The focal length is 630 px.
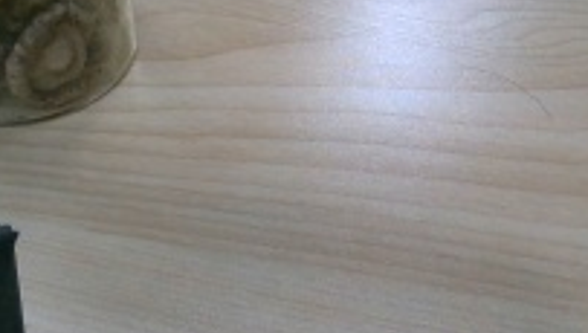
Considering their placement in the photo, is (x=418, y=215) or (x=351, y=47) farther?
(x=351, y=47)

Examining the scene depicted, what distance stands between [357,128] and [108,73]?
0.220 ft

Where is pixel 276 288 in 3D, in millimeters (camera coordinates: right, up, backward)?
(-4, -26, -132)

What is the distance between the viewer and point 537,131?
0.559 ft

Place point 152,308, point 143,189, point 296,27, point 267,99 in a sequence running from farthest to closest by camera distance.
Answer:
1. point 296,27
2. point 267,99
3. point 143,189
4. point 152,308

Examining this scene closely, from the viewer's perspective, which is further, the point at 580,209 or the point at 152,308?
the point at 580,209

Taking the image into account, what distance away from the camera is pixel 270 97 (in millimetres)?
172

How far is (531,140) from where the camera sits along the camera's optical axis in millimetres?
168

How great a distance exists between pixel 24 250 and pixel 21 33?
0.05m

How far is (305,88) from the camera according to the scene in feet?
0.58

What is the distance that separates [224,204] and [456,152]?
61mm

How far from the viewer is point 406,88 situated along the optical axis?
0.18 m

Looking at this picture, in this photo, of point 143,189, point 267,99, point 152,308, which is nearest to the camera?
point 152,308

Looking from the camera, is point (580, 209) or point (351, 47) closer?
point (580, 209)

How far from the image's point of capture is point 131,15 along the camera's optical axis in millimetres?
175

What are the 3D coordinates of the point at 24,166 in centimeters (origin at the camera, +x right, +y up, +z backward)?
(-6.5, 0.0, -14.9)

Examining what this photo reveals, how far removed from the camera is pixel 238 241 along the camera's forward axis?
13.9 centimetres

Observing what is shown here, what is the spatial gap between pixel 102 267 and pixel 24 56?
5.4cm

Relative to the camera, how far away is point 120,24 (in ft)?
0.54

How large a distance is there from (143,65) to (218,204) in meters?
0.06

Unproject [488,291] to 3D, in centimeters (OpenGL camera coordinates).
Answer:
(4.1, -2.7, -13.5)

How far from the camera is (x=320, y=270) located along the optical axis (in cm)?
13.5

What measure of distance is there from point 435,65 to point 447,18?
0.079 feet
